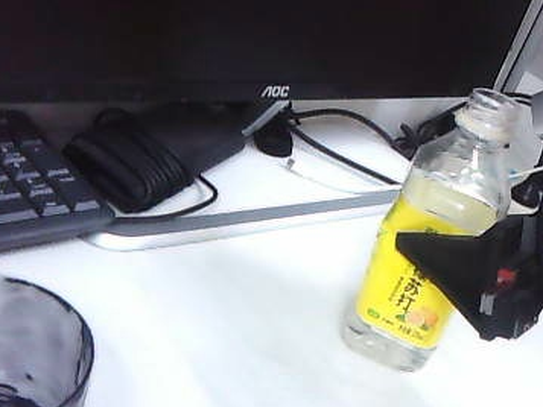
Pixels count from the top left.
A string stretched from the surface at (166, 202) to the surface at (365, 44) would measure 19.5 centimetres.
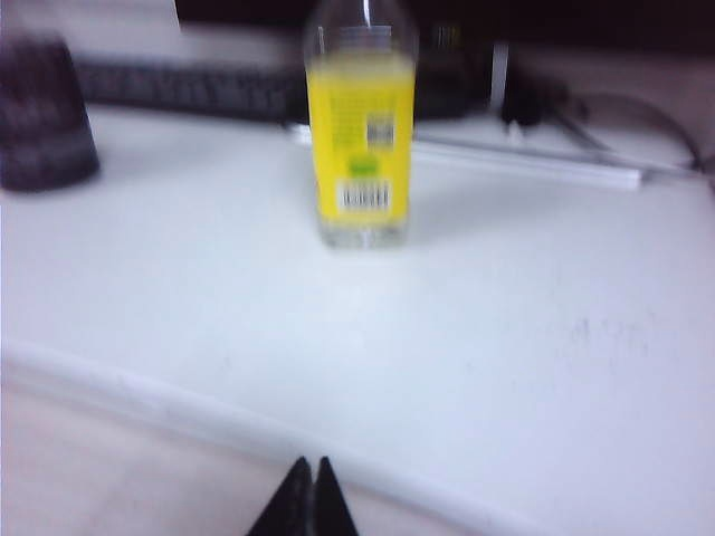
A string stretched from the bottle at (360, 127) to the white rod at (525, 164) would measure 20.4 centimetres.
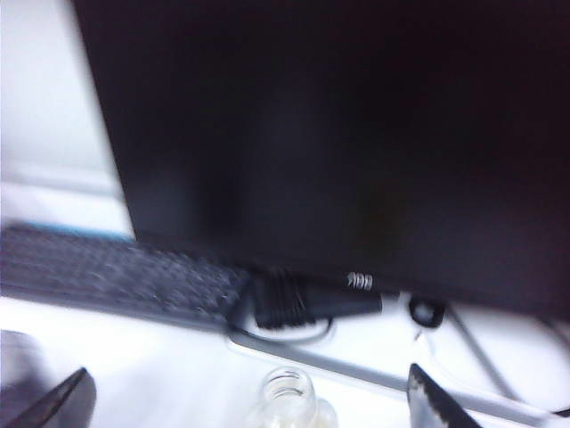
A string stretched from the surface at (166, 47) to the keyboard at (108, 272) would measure 32.3 centimetres.
